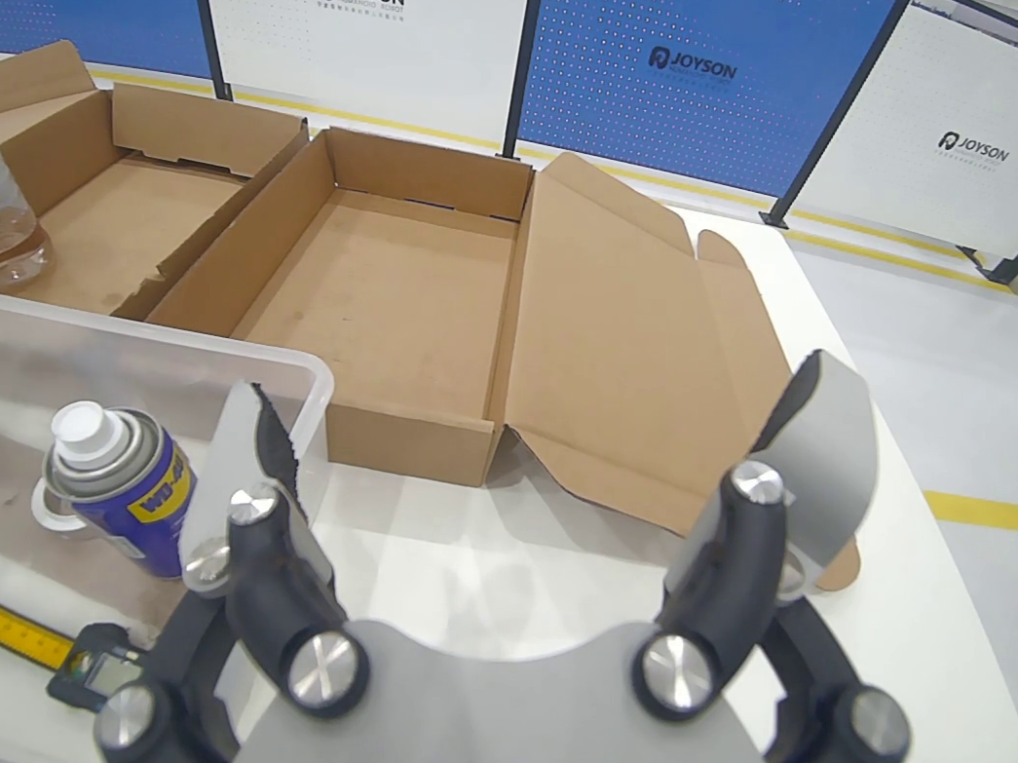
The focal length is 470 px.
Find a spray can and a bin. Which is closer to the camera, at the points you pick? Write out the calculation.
Spray can: at (131, 487), depth: about 17.3 cm
Bin: at (131, 343), depth: about 22.3 cm
Depths: 17.3 < 22.3
Closer: spray can
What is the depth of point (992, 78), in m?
1.84
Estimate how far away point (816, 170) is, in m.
2.25
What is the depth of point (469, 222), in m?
0.49
